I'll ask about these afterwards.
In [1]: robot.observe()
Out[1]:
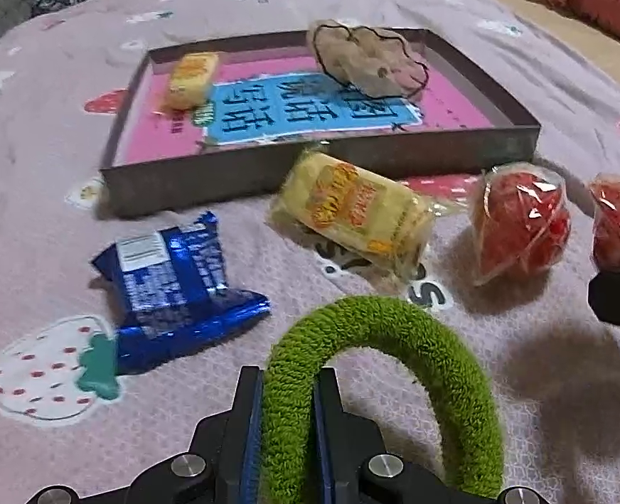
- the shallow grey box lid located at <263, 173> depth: 26.5cm
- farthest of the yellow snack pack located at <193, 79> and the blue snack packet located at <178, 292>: the yellow snack pack
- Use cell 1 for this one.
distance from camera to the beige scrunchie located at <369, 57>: 34.5cm
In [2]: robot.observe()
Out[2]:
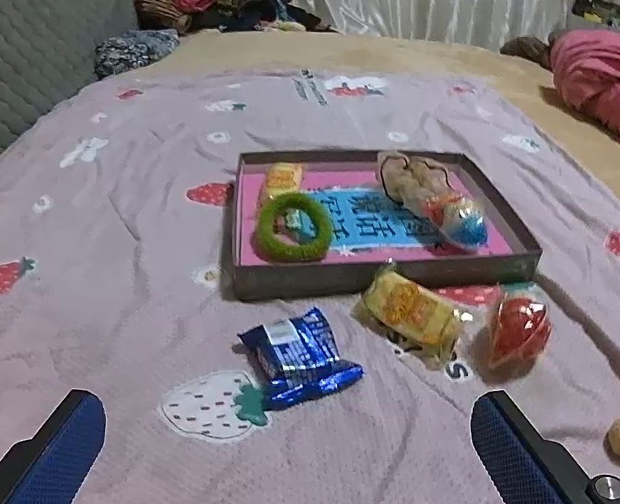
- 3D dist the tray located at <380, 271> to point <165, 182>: 31.0cm
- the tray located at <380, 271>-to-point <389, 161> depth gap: 11.2cm
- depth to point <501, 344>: 29.6cm
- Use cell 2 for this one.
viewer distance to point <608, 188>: 59.5cm
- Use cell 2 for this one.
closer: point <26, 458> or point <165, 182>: point <26, 458>
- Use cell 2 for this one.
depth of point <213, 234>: 45.7cm
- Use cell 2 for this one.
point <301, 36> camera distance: 148.3cm
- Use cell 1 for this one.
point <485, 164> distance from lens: 28.9cm
